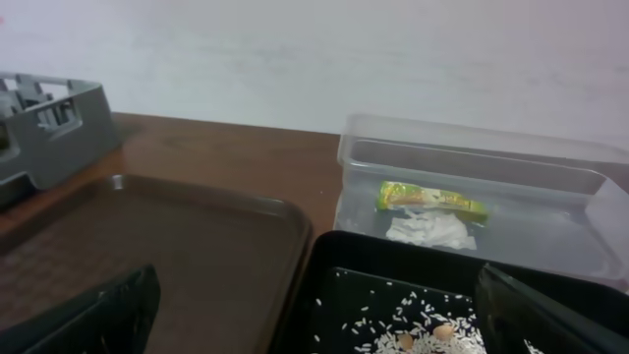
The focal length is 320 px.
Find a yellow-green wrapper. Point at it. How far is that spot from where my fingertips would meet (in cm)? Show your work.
Where the fingertips would meet: pixel (310, 292), depth: about 9.5 cm
Yellow-green wrapper: pixel (400, 195), depth: about 37.1 cm
Forward = object depth - fingertip depth = 37.1 - 9.5 = 27.6 cm
Right of the fingertips: about 10.4 cm
Down from the fingertips: about -1.2 cm
Distance = sqrt(forward^2 + right^2 + down^2) = sqrt(27.6^2 + 10.4^2 + (-1.2)^2) = 29.5 cm
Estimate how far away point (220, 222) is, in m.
0.373
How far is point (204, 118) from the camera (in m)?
0.635
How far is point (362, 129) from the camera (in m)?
0.598
